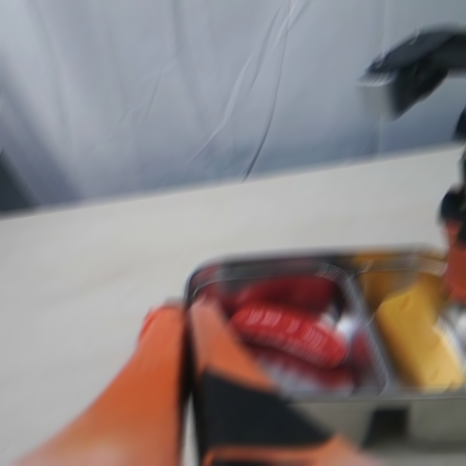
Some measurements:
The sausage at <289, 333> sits 11.2 in from the gripper's fingertips.
